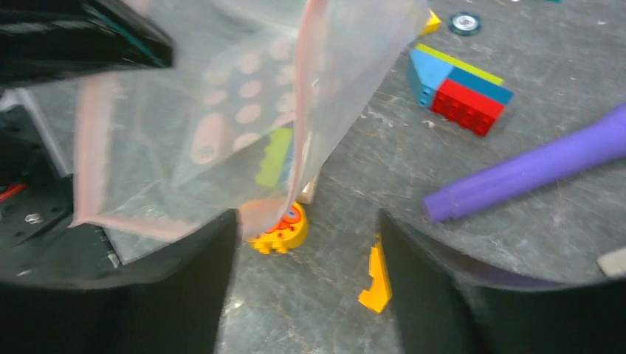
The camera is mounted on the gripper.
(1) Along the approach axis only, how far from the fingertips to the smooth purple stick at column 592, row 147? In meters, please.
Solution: About 0.110 meters, forward only.
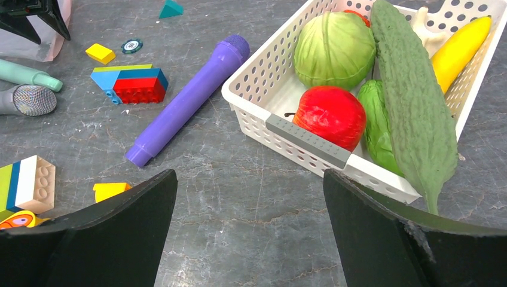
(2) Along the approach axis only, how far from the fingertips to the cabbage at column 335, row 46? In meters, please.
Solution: About 0.186 meters, forward only.
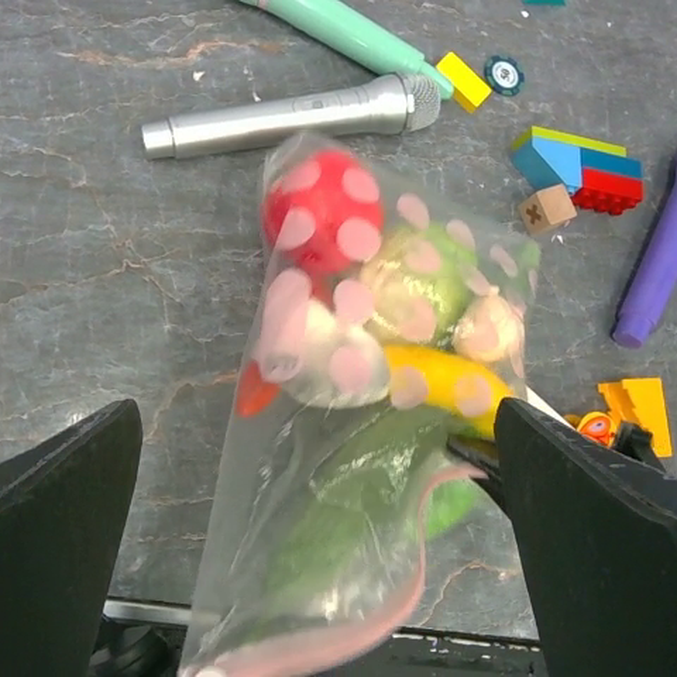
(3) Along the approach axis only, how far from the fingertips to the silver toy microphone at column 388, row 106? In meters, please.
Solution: About 0.353 meters, forward only.
